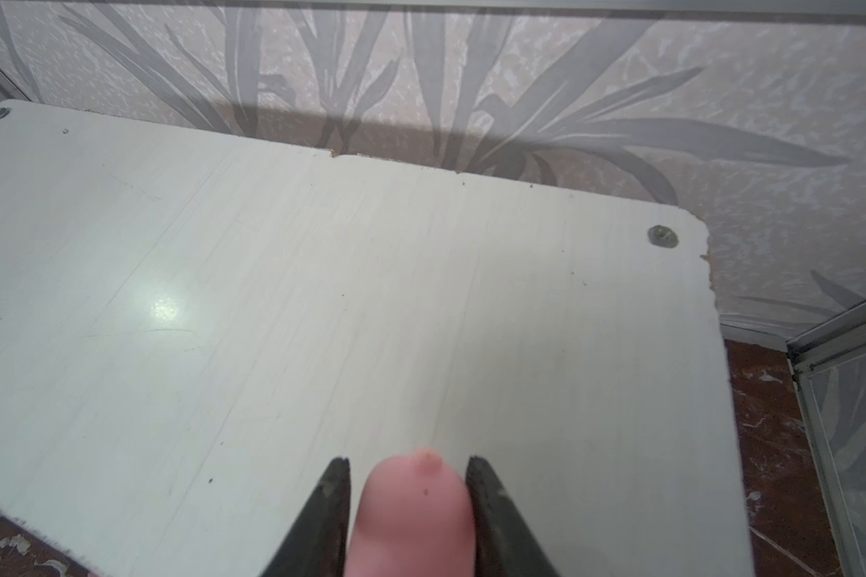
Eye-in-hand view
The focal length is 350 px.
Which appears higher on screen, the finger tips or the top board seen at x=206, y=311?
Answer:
the top board seen at x=206, y=311
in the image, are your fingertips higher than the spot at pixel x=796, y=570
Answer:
yes
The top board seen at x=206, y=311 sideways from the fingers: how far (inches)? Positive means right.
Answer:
-3.5
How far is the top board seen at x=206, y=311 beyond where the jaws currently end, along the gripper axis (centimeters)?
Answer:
7.8
